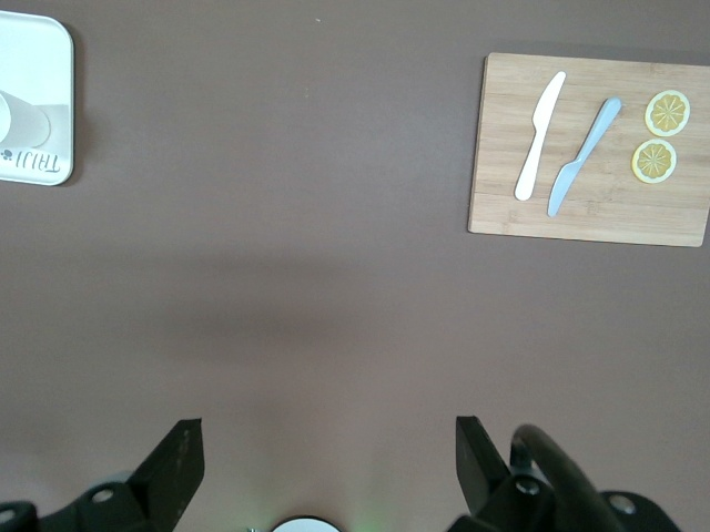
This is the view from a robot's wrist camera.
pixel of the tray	column 32, row 67
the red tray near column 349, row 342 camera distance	not in view
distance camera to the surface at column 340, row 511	69.7 cm
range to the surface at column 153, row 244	62.4 cm
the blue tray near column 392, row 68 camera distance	not in frame
